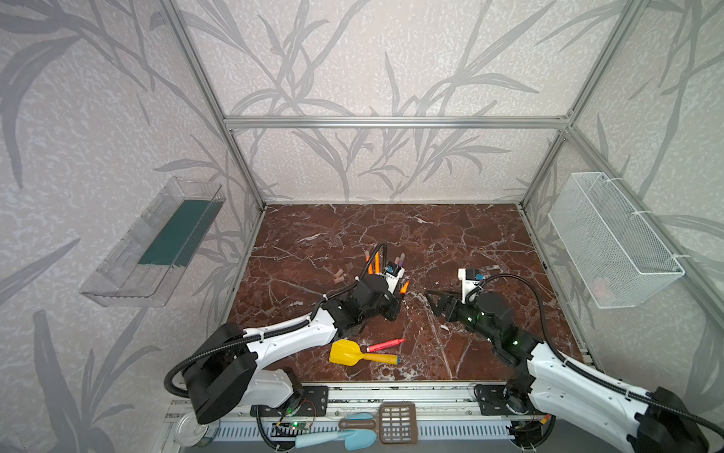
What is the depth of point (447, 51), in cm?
82.1
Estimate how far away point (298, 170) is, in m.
1.146
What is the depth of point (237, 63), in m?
0.835
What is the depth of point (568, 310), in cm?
97.2
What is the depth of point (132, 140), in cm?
63.8
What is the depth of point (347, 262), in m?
1.044
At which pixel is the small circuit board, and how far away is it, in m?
(299, 423), 0.722 m
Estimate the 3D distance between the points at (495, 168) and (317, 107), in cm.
74.1
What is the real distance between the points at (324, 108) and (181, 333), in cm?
82.1
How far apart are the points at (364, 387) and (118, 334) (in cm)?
59.9
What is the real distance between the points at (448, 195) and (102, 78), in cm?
112.7
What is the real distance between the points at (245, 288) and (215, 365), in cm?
56.5
